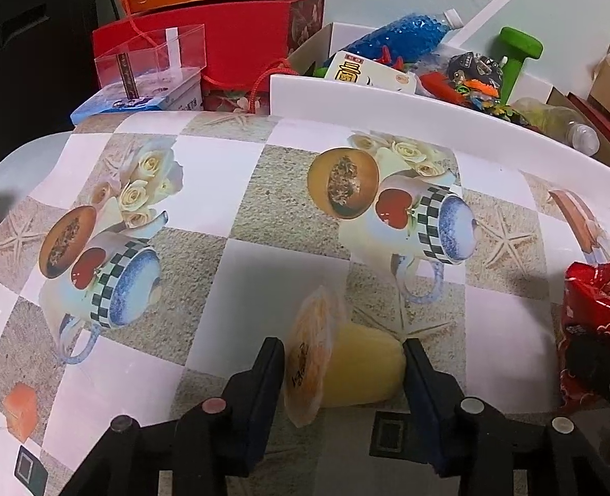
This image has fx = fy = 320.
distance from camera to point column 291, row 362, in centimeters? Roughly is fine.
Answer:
11 cm
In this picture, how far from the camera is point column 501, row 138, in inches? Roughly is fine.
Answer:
8 in
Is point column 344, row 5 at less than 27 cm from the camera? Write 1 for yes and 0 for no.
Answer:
0
